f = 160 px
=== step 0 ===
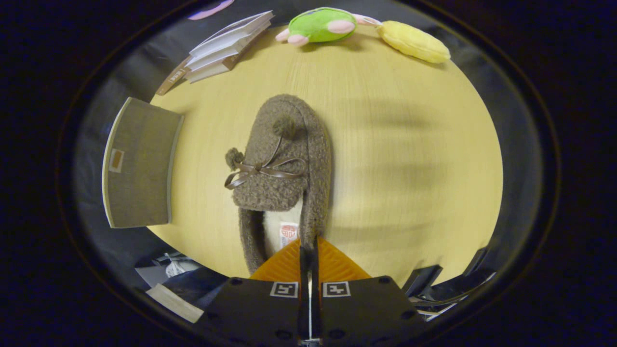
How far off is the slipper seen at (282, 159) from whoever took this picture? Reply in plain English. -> The slipper seen at (282, 159) lies at roughly 141 millimetres from the camera.
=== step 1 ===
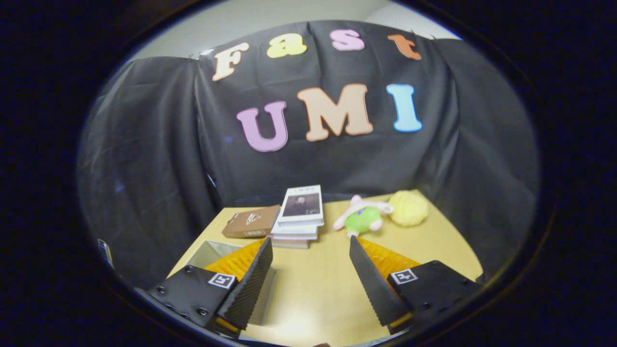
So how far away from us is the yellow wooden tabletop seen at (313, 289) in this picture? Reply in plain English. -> From the lens, the yellow wooden tabletop seen at (313, 289) is about 347 millimetres away.
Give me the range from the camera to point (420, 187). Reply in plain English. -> The distance between the camera and point (420, 187) comes out to 811 millimetres.
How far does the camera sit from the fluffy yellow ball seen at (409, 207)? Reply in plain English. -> The fluffy yellow ball seen at (409, 207) appears at a camera distance of 499 millimetres.
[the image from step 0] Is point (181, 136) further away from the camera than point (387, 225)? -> Yes
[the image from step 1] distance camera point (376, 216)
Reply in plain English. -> The distance between the camera and point (376, 216) comes out to 490 millimetres.
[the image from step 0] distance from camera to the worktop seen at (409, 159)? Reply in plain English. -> Relative to the camera, the worktop seen at (409, 159) sits at a depth of 175 millimetres.
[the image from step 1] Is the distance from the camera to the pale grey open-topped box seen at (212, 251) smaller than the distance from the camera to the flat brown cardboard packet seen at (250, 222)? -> Yes
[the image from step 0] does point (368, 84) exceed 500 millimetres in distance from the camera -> No
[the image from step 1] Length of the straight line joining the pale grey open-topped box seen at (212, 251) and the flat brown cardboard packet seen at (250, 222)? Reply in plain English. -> The direct distance between the pale grey open-topped box seen at (212, 251) and the flat brown cardboard packet seen at (250, 222) works out to 257 millimetres.
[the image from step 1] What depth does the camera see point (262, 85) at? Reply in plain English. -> The distance between the camera and point (262, 85) comes out to 714 millimetres.
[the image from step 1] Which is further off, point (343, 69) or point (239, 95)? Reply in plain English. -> Between point (343, 69) and point (239, 95), the greater distance from the camera belongs to point (239, 95).
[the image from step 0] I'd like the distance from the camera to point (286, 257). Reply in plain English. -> The photo places point (286, 257) at a depth of 107 millimetres.
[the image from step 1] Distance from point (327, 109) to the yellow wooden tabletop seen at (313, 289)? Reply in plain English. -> The distance of the yellow wooden tabletop seen at (313, 289) from point (327, 109) is about 882 millimetres.
